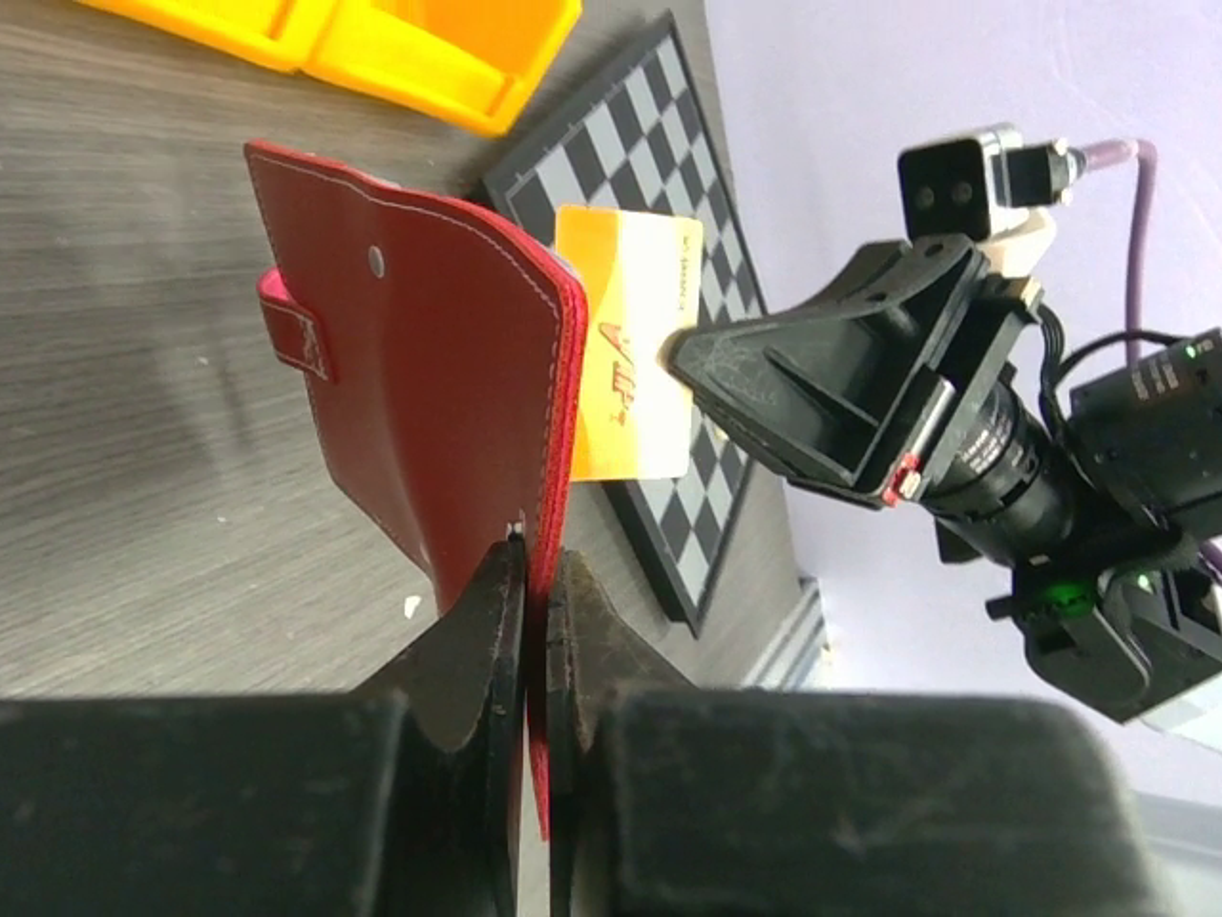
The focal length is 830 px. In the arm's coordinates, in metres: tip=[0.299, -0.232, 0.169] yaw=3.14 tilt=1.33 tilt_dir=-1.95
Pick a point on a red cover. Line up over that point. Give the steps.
Red cover: at (424, 306)
Where the gripper would land: (83, 603)
Error right in the image ≈ -0.021 m (as if seen from straight overhead; perspective puts the point's pixel right of the landing spot)
Error up in the image ≈ 0.044 m
Image right, in the arm's axes = (cos(yaw), sin(yaw)) = (cos(3.14), sin(3.14)) = (-1.000, 0.002)
Image up, in the arm's axes = (-sin(yaw), cos(yaw)) = (-0.002, -1.000)
Move = error right * image right + error up * image up = -0.021 * (-1.000, 0.002) + 0.044 * (-0.002, -1.000) = (0.021, -0.044) m
Goal = tip + move = (0.299, -0.232) + (0.021, -0.044) = (0.320, -0.276) m
Distance to move = sqrt(0.021^2 + (-0.044)^2) = 0.049 m
Lined up to begin with (within 0.02 m)? 0.049 >= 0.02, so no
